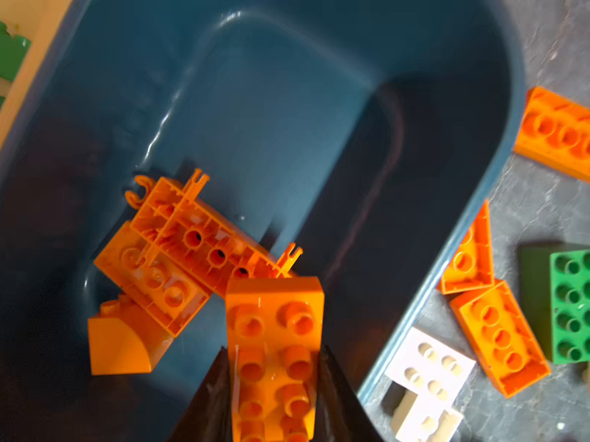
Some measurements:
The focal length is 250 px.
From the camera, how far is the point at (30, 53)?
[A] 2 inches
[B] 3 inches
-> B
How far into the scene is the point at (45, 176), counting from the camera?
[A] 4 inches
[B] 6 inches
-> A
Give me the range from the camera to the point at (555, 401).
[A] 7 inches
[B] 14 inches
[C] 47 inches
[D] 25 inches
-> A
Check: the point at (123, 396) nearer than 9.7 inches to camera?
[A] No
[B] Yes
-> B
Does the gap between the lens and the point at (281, 358) exceed 7.2 inches?
[A] No
[B] Yes
-> A
What's the range from the camera to the point at (297, 43)?
[A] 6 inches
[B] 3 inches
-> A
The point at (204, 59) is how far from the camera?
[A] 3 inches
[B] 9 inches
[C] 6 inches
-> C
I want to know how far the point at (30, 53) is from the point at (297, 43).
[A] 3 inches
[B] 5 inches
[C] 2 inches
-> B
